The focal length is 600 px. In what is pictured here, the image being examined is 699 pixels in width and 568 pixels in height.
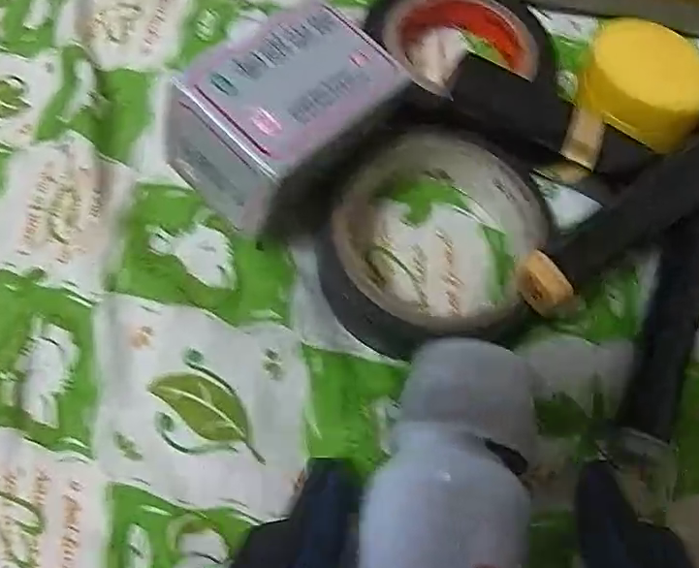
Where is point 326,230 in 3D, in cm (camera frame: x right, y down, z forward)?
(-0.5, -1.2, 13.6)

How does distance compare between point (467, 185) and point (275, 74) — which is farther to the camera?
point (467, 185)

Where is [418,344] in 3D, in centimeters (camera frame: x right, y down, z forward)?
(1.5, 1.3, 13.1)

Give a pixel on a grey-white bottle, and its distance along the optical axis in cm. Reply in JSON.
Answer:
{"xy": [439, 542], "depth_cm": 9.6}

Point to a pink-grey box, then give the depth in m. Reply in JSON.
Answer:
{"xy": [274, 104], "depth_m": 0.120}

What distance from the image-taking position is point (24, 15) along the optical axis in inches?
7.32

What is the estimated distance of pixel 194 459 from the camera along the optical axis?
122 mm

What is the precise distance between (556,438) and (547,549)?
2.6 centimetres

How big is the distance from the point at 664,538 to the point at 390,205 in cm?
10.7

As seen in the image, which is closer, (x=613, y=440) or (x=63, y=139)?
(x=613, y=440)

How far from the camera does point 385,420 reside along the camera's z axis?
5.17 inches

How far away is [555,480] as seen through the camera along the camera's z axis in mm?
124

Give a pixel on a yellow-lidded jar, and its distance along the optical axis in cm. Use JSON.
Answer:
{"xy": [652, 75], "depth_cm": 14.6}

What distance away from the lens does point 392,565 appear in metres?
0.096

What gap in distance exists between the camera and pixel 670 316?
134mm

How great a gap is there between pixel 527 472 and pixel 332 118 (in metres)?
0.084

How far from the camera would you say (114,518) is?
117 millimetres

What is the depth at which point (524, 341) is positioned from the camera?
0.460 feet

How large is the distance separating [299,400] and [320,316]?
2.2 centimetres
